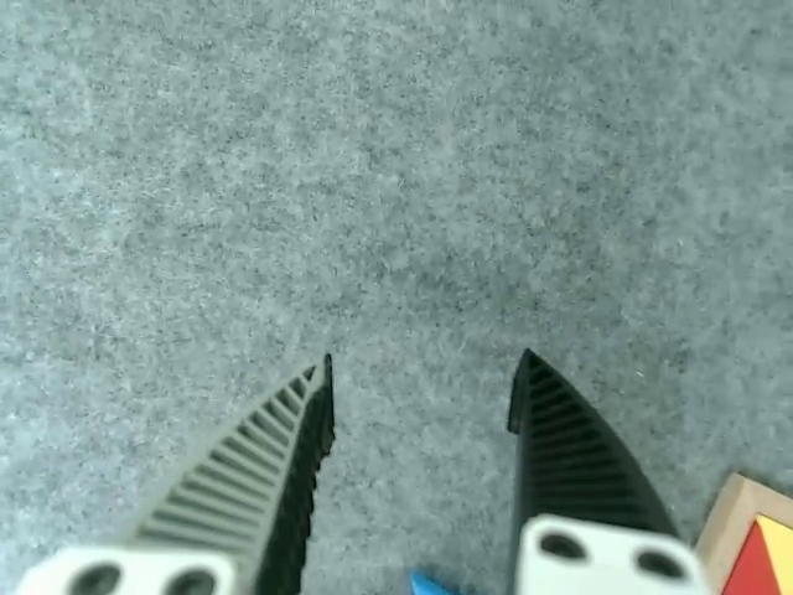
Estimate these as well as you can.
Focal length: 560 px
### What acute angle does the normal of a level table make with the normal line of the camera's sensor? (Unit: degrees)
6 deg.

